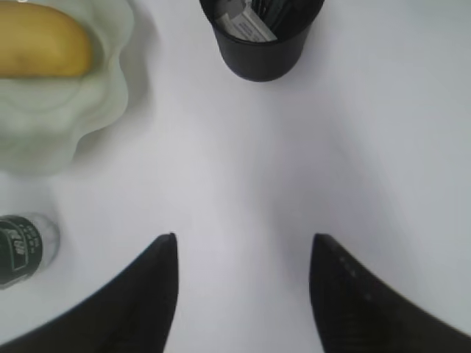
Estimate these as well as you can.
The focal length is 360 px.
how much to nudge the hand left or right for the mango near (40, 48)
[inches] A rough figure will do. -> Left: 6 in.
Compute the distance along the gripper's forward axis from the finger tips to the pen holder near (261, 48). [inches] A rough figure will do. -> 6 in.
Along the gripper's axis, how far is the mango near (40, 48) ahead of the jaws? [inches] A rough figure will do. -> 8 in.
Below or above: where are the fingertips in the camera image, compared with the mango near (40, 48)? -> Below.
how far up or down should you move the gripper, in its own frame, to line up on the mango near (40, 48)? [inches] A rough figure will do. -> Up: 2 in.
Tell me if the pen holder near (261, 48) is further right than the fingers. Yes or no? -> Yes.
